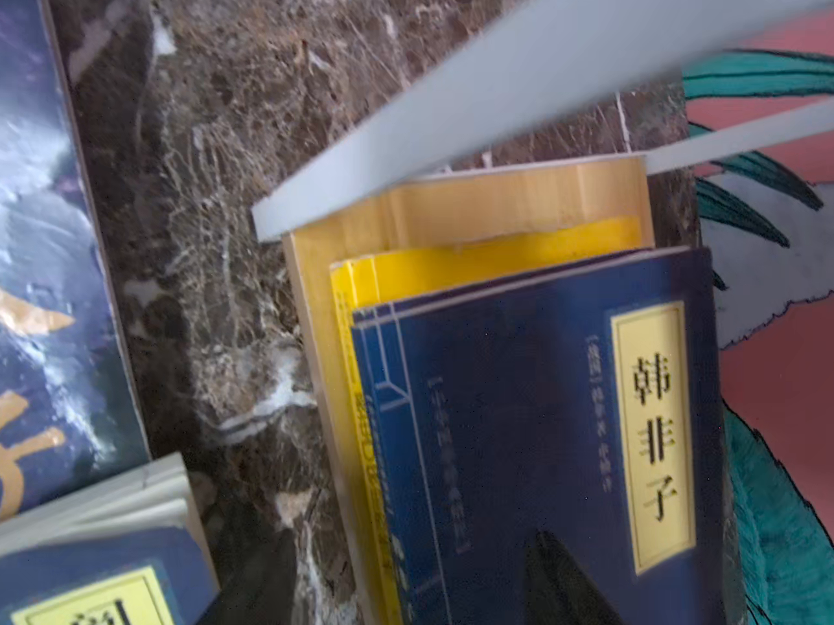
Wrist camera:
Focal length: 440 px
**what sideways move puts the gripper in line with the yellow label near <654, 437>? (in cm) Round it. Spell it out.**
right by nine centimetres

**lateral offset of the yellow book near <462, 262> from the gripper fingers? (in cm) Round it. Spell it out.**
right by two centimetres

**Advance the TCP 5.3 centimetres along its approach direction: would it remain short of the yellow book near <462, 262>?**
yep

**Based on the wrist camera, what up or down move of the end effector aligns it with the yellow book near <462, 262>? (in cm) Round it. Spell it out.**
up by three centimetres

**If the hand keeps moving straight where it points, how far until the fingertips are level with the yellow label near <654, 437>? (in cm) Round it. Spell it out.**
six centimetres

